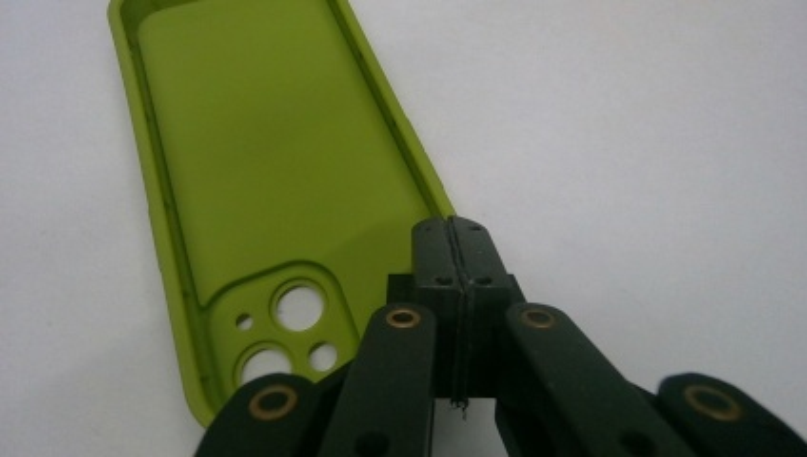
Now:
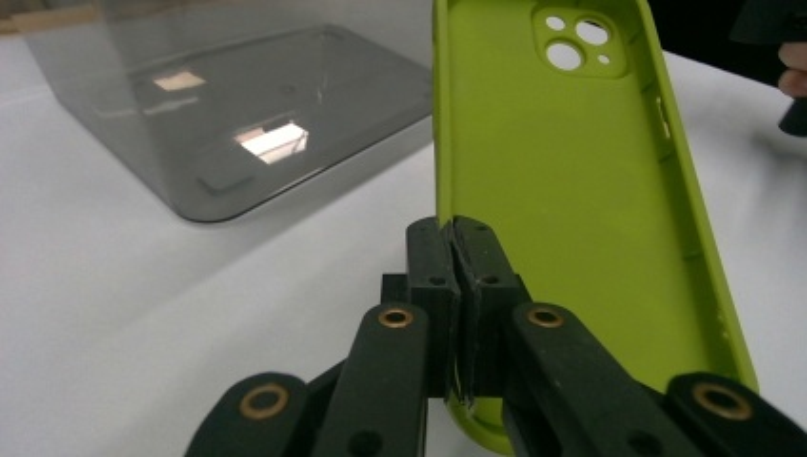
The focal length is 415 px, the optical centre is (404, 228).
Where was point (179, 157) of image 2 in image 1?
out of view
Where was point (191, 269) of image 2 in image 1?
out of view
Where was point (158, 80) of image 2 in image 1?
out of view
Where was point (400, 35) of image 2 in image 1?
out of view
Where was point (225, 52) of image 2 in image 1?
out of view
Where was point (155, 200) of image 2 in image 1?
out of view
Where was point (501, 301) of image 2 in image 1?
on the gripper
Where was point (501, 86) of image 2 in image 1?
out of view
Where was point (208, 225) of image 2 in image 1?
out of view
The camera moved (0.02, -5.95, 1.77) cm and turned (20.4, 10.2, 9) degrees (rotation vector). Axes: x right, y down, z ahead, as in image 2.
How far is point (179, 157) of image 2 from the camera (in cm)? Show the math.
Same point in image 1: out of view, so can't triangulate
Estimated depth ≈ 16.3 cm
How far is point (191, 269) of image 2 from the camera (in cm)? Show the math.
Same point in image 1: out of view, so can't triangulate
Estimated depth ≈ 17.0 cm
